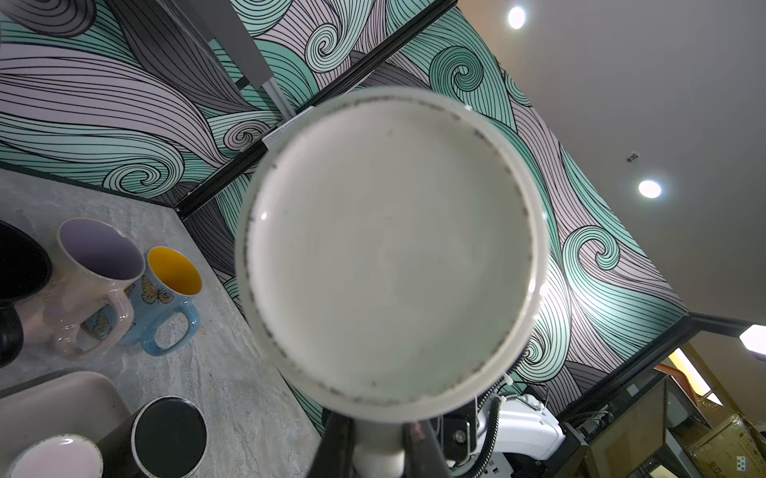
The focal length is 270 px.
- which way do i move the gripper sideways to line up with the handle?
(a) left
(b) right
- a
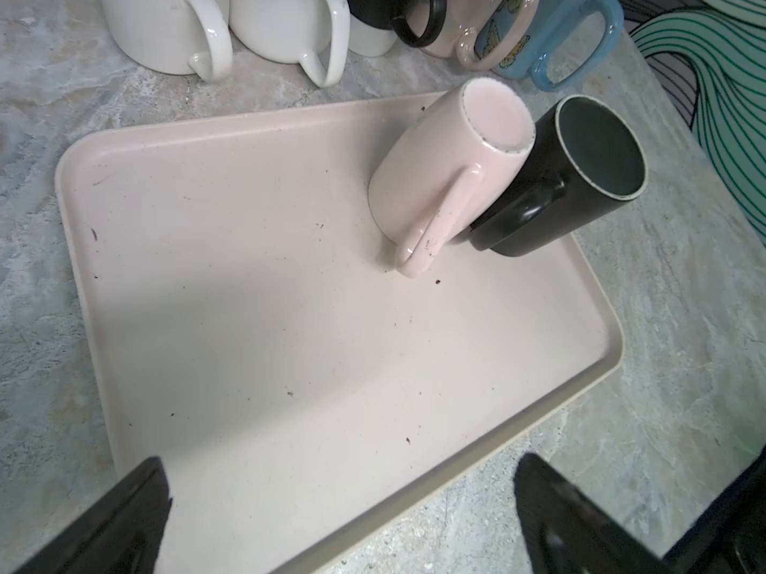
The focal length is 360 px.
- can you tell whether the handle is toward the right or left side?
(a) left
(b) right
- a
